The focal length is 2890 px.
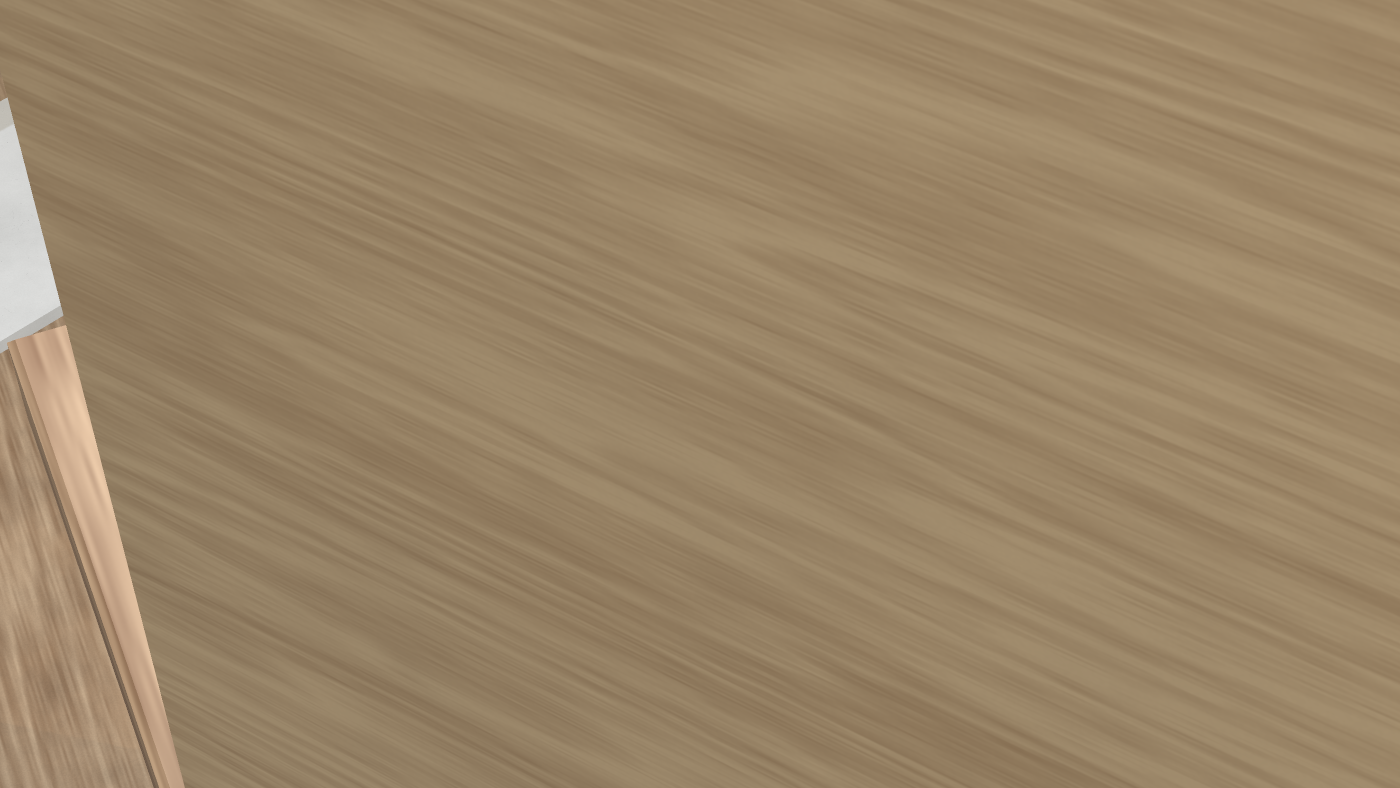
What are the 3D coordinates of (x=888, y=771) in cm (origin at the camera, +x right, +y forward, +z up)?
(2.7, 41.7, -5.4)

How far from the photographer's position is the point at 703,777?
17.60 inches

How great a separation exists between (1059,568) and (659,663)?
87 millimetres

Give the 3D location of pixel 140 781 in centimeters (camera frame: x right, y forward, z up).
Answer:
(-27.3, 141.1, -18.9)

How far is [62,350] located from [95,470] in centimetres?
4.3

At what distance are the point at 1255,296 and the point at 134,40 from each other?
0.570 ft

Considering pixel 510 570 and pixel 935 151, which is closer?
pixel 935 151

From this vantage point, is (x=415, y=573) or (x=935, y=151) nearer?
(x=935, y=151)

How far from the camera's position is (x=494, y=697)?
46.9 centimetres

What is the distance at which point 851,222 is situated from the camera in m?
0.348

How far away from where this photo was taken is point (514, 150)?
37.7 centimetres

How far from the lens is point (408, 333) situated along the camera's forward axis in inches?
16.43

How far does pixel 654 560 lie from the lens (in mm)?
417

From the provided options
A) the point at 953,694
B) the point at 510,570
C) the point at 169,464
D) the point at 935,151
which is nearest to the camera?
the point at 935,151

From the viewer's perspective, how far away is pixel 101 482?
66.3cm

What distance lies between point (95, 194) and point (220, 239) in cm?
2.6

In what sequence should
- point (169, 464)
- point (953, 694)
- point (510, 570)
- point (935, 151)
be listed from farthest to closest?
point (169, 464) > point (510, 570) > point (953, 694) > point (935, 151)

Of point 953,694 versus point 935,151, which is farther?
point 953,694

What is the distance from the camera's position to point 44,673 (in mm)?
1462

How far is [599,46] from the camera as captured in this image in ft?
1.162

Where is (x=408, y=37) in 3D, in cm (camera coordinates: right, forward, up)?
(-3.8, 37.5, 4.6)

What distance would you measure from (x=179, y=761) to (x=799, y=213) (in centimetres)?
24.8
